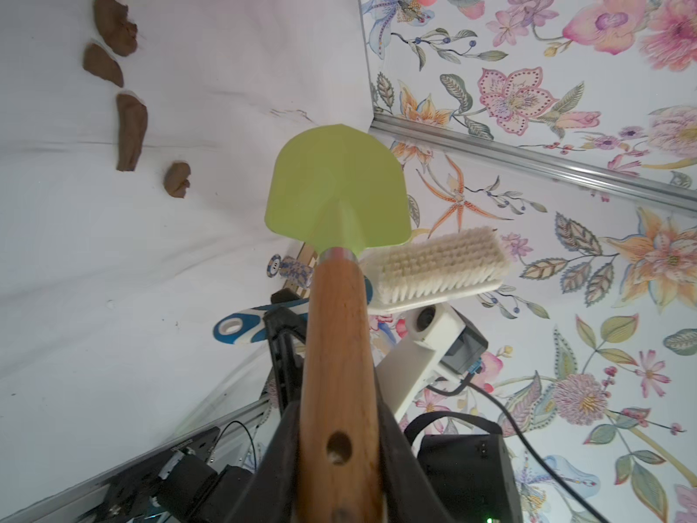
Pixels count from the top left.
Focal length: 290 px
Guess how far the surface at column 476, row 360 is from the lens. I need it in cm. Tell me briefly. Roughly 19.5 cm from the viewpoint.
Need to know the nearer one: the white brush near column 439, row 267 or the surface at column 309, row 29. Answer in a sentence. It looks like the white brush near column 439, row 267 is nearer.
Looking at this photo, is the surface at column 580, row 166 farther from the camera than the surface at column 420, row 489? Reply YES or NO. YES
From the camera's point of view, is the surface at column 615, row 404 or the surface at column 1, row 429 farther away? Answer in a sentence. That would be the surface at column 615, row 404.
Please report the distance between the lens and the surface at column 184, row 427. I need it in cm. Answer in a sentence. I'd say 42.7 cm.
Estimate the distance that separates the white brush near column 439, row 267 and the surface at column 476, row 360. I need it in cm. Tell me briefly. Estimated: 6.7 cm.
